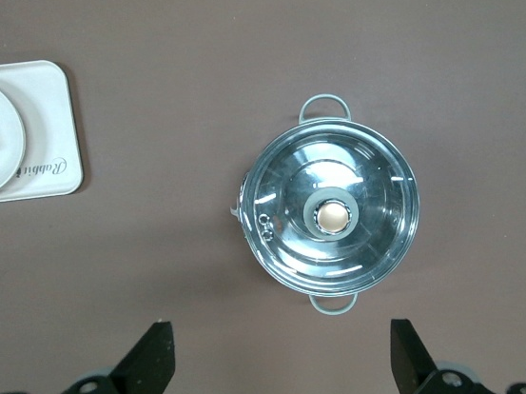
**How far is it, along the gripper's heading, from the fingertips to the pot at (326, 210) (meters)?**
0.281 m

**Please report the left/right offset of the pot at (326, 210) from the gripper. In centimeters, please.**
right 3.7 cm

